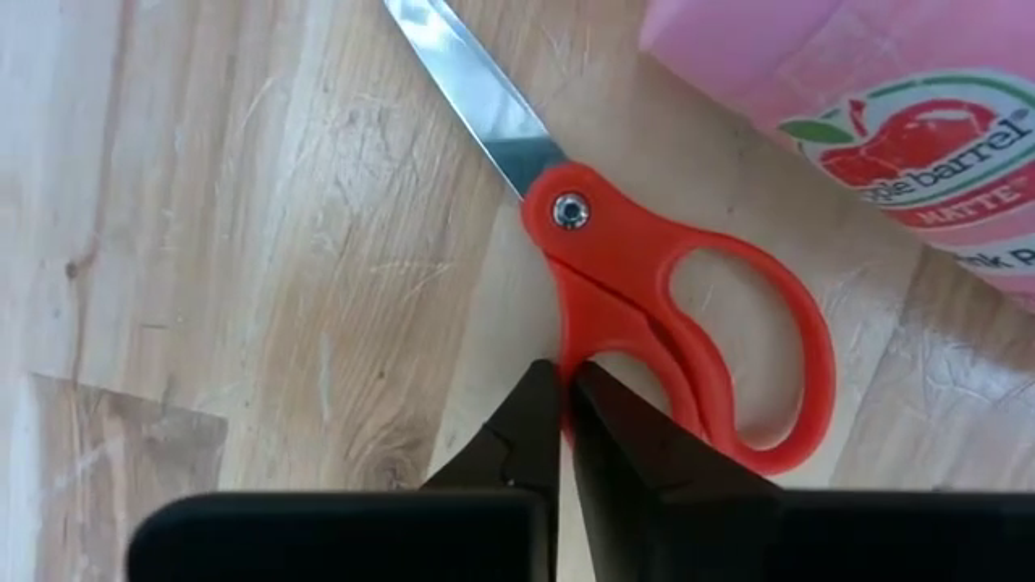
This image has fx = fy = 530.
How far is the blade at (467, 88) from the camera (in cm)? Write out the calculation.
Actual size ≈ 1.1 cm
Opposite edges: (450, 102), (497, 67)
Size in pixels = √((497 − 450)² + (102 − 67)²) = 59 px
Depth = focal length × actual size / size in pixels = 530 × 1.1 / 59 = 9.9 cm
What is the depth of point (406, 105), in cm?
10.0
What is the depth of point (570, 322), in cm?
10.4
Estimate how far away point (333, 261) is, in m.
0.10
